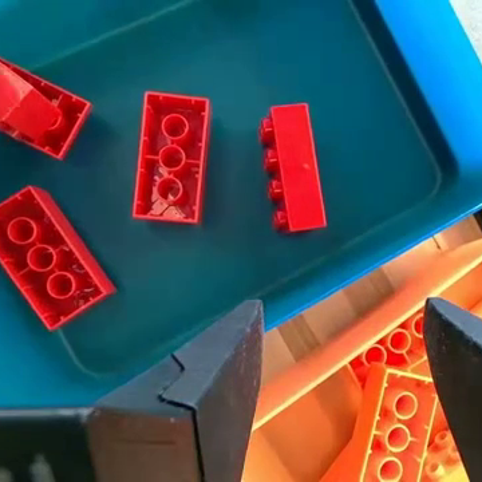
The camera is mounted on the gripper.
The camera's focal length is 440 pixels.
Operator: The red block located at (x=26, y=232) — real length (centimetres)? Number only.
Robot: 6.6
